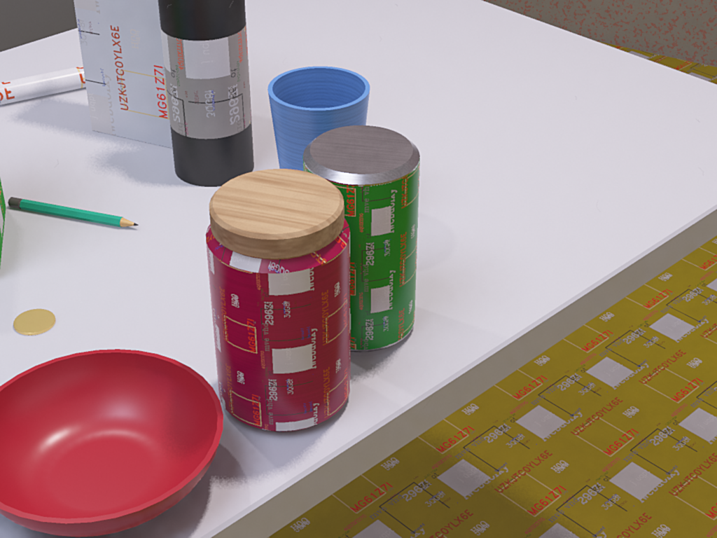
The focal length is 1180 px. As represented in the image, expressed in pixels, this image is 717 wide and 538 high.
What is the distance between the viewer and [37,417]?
635 mm

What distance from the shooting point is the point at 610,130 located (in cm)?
94.4

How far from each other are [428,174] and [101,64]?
0.26 meters

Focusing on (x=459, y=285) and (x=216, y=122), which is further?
(x=216, y=122)

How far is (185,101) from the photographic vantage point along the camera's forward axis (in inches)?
32.80

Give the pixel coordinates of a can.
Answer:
(375, 225)

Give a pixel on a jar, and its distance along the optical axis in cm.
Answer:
(280, 298), 59.0 cm

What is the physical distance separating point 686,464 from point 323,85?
4.219 feet

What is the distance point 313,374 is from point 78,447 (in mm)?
133

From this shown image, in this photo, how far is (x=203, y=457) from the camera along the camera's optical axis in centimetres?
60.3

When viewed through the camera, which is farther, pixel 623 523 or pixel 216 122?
pixel 623 523

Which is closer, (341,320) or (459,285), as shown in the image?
(341,320)

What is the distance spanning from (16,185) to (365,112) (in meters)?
0.28

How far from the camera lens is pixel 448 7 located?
45.69 inches

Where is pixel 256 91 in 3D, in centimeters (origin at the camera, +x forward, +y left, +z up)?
(100.3, 8.7, 15.1)

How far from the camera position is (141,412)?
64.6 centimetres

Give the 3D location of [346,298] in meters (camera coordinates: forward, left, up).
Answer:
(0.623, 0.006, -0.016)

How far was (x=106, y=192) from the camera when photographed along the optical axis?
86.2 centimetres

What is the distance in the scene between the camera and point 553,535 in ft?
5.75
